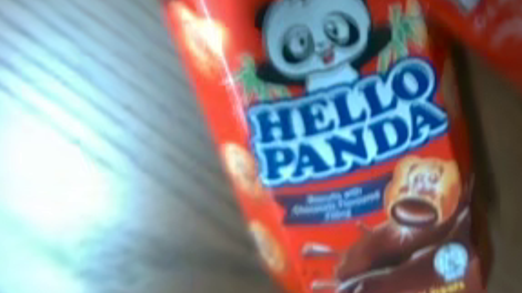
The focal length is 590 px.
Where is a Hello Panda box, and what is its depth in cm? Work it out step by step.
Location: (315, 59)
Edge pixels: (219, 152), (452, 69)
Apparent span = sqrt((452 - 219)**2 + (152 - 69)**2) = 247 px
Physical span ~ 7.4 cm
Depth = focal length * physical span / apparent span = 590 * 7.4 / 247 = 17.7 cm
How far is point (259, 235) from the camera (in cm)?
19.3
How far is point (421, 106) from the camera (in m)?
0.172
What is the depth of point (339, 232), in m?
0.184
